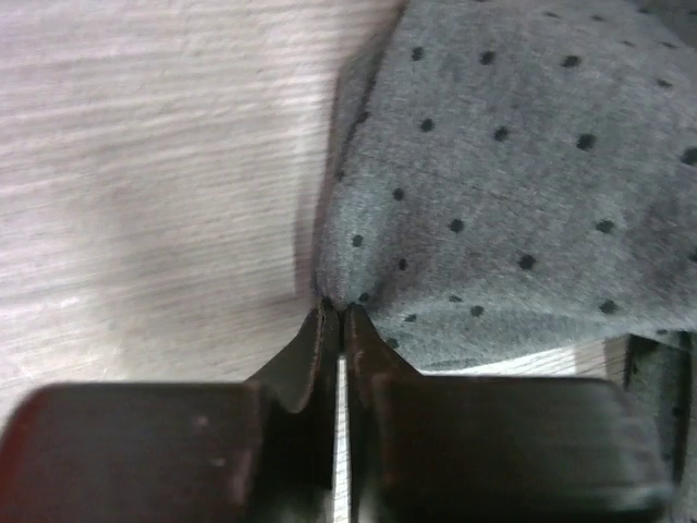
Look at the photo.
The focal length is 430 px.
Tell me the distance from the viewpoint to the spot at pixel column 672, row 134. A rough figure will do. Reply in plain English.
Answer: The camera is separated from the spot at pixel column 672, row 134 by 6 inches.
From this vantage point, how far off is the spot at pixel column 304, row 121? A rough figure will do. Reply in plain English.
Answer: The range from the camera to the spot at pixel column 304, row 121 is 6 inches.
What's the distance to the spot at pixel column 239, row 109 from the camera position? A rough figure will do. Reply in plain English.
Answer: The distance from the camera to the spot at pixel column 239, row 109 is 6 inches.
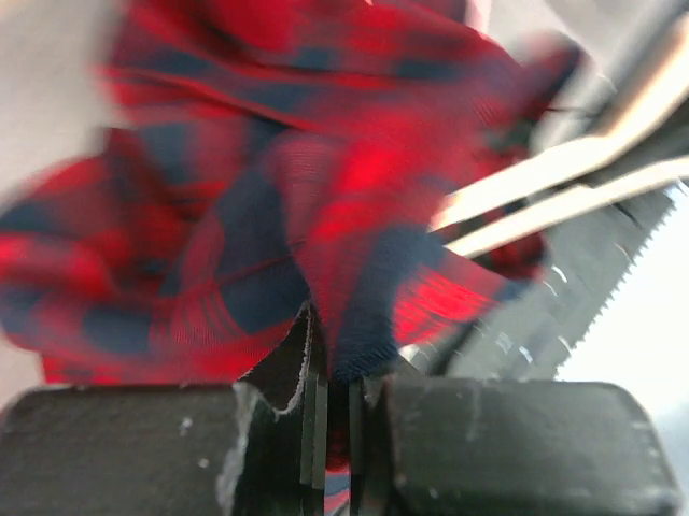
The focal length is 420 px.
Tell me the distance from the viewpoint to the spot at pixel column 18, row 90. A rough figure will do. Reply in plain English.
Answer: The camera is separated from the spot at pixel column 18, row 90 by 12 inches.
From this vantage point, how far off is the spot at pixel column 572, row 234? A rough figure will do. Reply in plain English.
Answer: The range from the camera to the spot at pixel column 572, row 234 is 16 inches.
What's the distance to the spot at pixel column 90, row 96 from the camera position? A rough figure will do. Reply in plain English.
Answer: The distance from the camera to the spot at pixel column 90, row 96 is 13 inches.
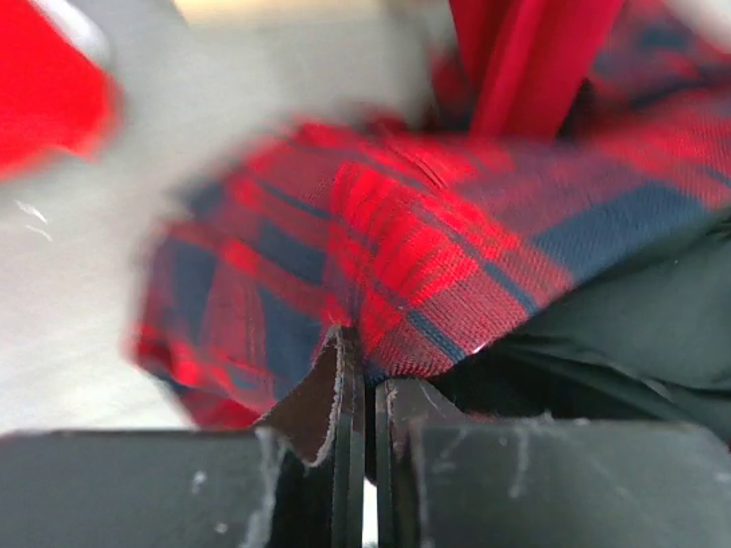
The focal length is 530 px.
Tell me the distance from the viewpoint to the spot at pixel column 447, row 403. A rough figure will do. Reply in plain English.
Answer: The camera is separated from the spot at pixel column 447, row 403 by 4 inches.
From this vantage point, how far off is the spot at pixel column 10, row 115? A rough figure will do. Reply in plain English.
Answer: The range from the camera to the spot at pixel column 10, row 115 is 12 inches.
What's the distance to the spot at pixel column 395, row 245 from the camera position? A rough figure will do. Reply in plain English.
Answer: The distance from the camera to the spot at pixel column 395, row 245 is 5 inches.
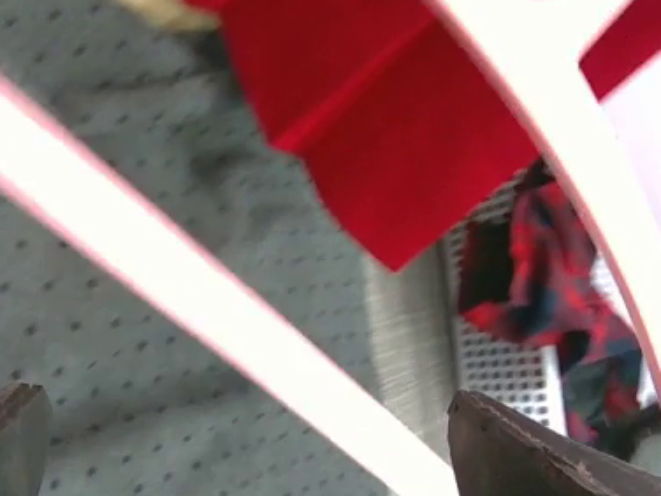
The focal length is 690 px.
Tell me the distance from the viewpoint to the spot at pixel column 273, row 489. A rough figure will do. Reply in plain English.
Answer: The camera is separated from the spot at pixel column 273, row 489 by 17 inches.
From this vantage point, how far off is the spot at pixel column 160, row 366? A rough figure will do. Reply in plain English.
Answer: The range from the camera to the spot at pixel column 160, row 366 is 15 inches.
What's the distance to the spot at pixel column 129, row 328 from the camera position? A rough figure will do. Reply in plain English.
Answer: The distance from the camera to the spot at pixel column 129, row 328 is 13 inches.
